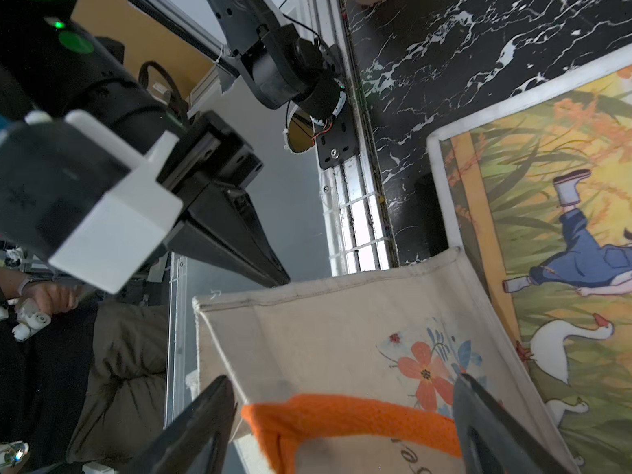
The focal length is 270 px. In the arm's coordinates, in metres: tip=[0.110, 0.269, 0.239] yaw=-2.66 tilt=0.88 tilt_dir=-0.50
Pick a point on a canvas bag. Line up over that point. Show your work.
Canvas bag: pixel (320, 337)
Where the gripper would land: (445, 344)
Error right in the image ≈ -0.047 m
Error up in the image ≈ 0.009 m
Image right, in the arm's axes = (cos(yaw), sin(yaw)) = (cos(-2.66), sin(-2.66)) = (-0.886, -0.463)
Image up, in the arm's axes = (-sin(yaw), cos(yaw)) = (0.463, -0.886)
Move = error right × image right + error up × image up = -0.047 × (-0.886, -0.463) + 0.009 × (0.463, -0.886) = (0.046, 0.014) m
New position = tip + move = (0.110, 0.269) + (0.046, 0.014) = (0.156, 0.283) m
Distance to move = √(0.046² + 0.014²) = 0.048 m
Already lined up (within 0.02 m)? 0.048 ≥ 0.02, so no
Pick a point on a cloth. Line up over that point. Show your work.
Cloth: pixel (315, 415)
Where the gripper would land: (445, 344)
Error right in the image ≈ -0.026 m
Error up in the image ≈ -0.018 m
Image right, in the arm's axes = (cos(yaw), sin(yaw)) = (cos(-2.66), sin(-2.66)) = (-0.886, -0.463)
Image up, in the arm's axes = (-sin(yaw), cos(yaw)) = (0.463, -0.886)
Move = error right × image right + error up × image up = -0.026 × (-0.886, -0.463) + (-0.018) × (0.463, -0.886) = (0.015, 0.028) m
New position = tip + move = (0.110, 0.269) + (0.015, 0.028) = (0.125, 0.297) m
Distance to move = √(0.015² + 0.028²) = 0.032 m
Already lined up (within 0.02 m)? 0.032 ≥ 0.02, so no
